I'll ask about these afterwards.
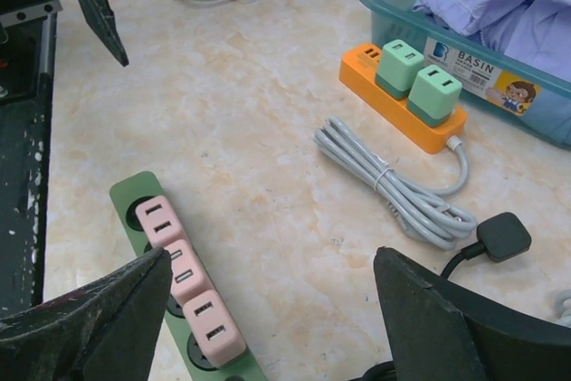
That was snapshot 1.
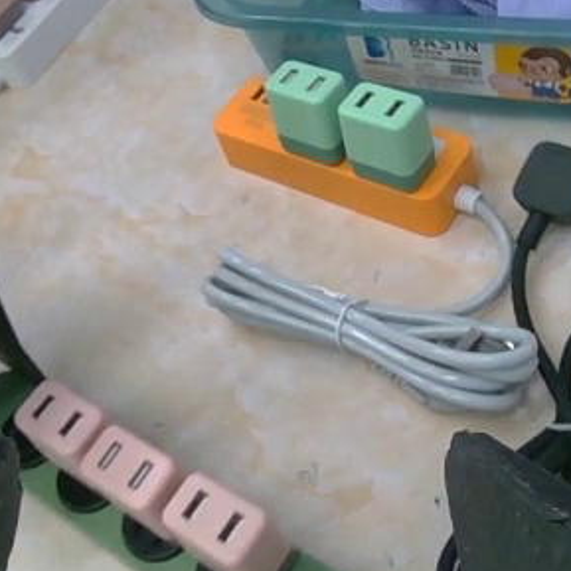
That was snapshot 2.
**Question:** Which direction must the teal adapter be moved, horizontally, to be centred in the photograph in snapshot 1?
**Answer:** left

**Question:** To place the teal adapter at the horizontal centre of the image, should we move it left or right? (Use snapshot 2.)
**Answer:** left

